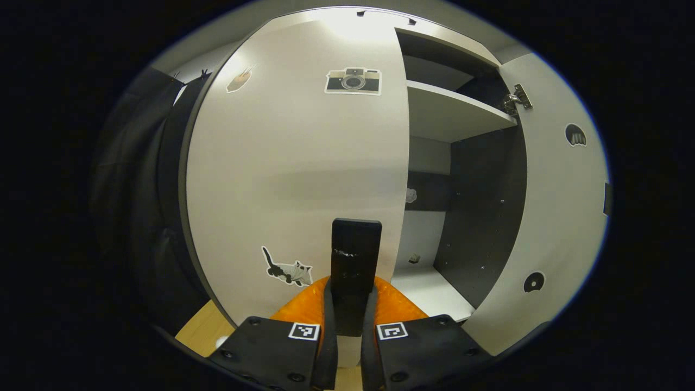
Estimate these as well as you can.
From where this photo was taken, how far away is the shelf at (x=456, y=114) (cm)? 20 cm
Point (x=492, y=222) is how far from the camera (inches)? 10 in
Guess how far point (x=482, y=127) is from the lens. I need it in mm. 231 mm
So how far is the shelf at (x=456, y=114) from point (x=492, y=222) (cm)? 25 cm
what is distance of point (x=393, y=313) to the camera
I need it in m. 0.08 m
